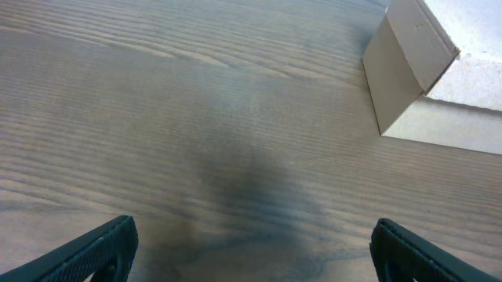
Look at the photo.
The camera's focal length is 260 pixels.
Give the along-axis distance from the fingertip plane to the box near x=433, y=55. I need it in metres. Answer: About 0.139 metres
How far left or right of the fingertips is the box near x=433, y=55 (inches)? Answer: 5.6 inches to the right
